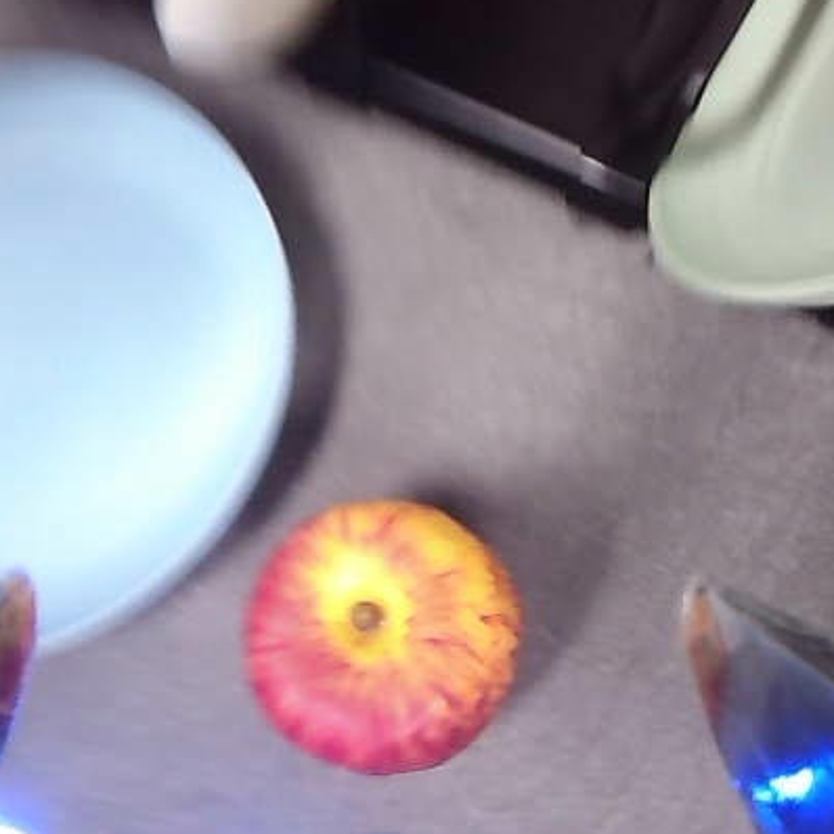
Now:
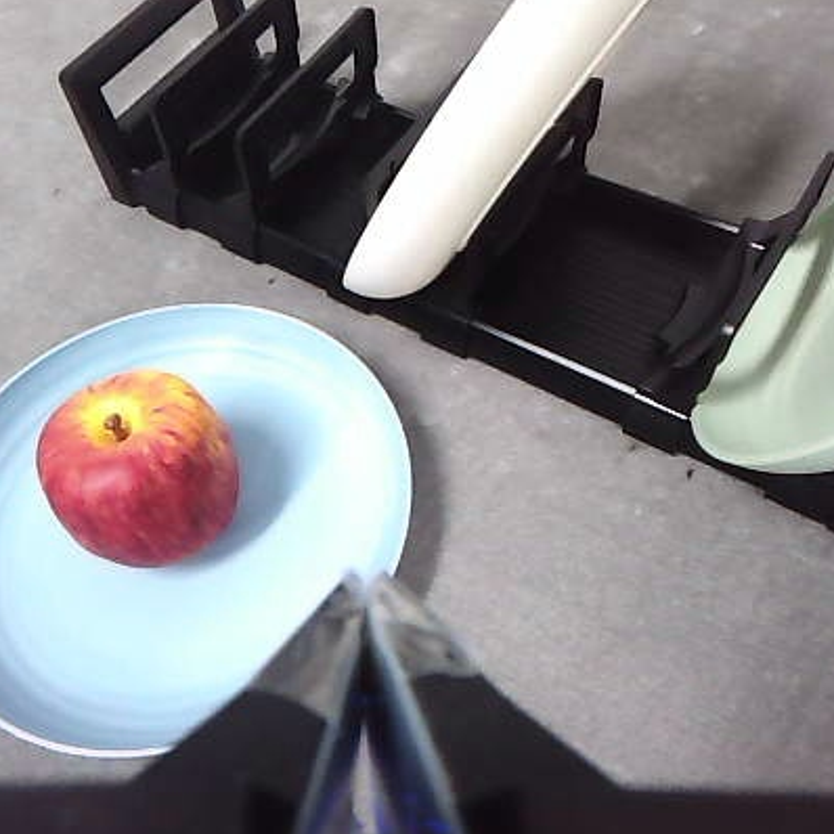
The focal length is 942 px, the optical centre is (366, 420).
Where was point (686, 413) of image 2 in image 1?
[644, 185]
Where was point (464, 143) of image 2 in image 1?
out of view
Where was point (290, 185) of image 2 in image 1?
out of view
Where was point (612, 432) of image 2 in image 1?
[554, 204]
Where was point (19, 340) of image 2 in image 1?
out of view
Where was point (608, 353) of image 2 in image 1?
[550, 99]
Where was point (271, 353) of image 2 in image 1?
[113, 121]
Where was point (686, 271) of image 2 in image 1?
out of view
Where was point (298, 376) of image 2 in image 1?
[150, 152]
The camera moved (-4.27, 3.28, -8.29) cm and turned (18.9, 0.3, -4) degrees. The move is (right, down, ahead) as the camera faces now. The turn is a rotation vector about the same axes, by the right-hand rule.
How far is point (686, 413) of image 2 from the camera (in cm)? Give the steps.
Same point in image 1: (644, 185)
Lens distortion: small
With the camera's turn undone = (644, 185) rotated by (-18.9, -0.3, 4) degrees = (637, 520)
Shift in y = 520 - 413 = 107 px
Pixels from centre = 520 - 420 = 100 px
Depth = (focal length * move down - pixels from centre * move ahead) / shift = (942 * 3.28 - 100 * (-8.29)) / 107 = (3089.76 - (-829)) / 107 = 3918.76 / 107 = 36.6 cm
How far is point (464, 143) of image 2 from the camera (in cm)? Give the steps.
Same point in image 1: out of view, so can't triangulate
Depth ~ 28.6 cm
